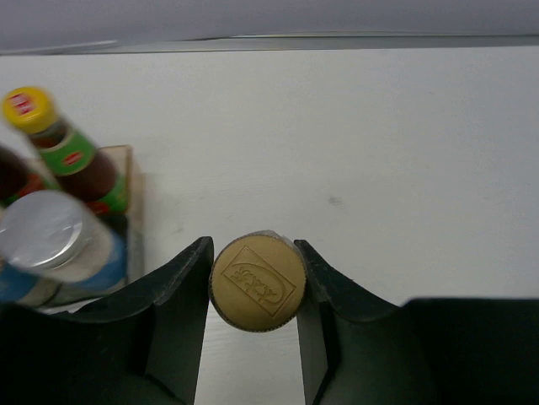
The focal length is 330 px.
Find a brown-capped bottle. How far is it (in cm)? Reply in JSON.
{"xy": [257, 286], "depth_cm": 10.0}
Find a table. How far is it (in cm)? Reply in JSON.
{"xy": [379, 126], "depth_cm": 46.4}
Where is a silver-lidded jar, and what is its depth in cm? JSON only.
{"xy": [50, 240], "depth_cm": 22.5}
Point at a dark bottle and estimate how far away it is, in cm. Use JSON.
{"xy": [80, 164], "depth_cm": 27.0}
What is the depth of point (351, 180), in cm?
42.8
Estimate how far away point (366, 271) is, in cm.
38.2
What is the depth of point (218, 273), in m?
0.101
